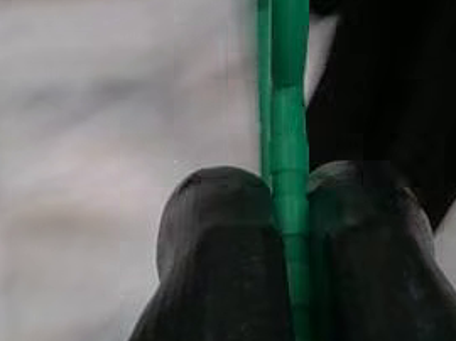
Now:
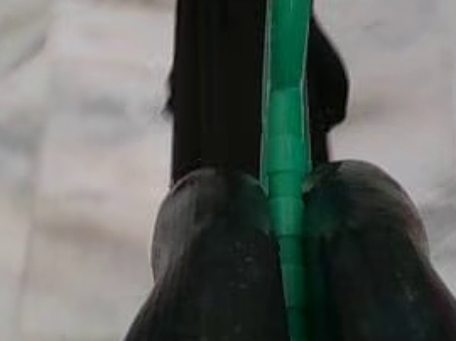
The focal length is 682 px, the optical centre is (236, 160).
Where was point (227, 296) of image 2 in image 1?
on the gripper
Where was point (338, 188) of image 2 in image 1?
on the gripper
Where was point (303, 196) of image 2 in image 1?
on the gripper
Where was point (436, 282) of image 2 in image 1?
on the gripper
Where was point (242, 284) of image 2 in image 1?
on the gripper
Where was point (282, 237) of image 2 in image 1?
on the gripper
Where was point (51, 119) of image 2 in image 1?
out of view
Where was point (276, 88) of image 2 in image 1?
on the gripper
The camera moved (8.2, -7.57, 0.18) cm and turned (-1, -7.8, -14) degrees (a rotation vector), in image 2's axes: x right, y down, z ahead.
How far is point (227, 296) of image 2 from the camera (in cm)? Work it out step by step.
Same point in image 1: it moves with the camera, so can't triangulate
Depth ≈ 6.4 cm
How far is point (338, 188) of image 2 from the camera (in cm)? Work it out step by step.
Same point in image 1: it moves with the camera, so can't triangulate
Depth ≈ 8.4 cm
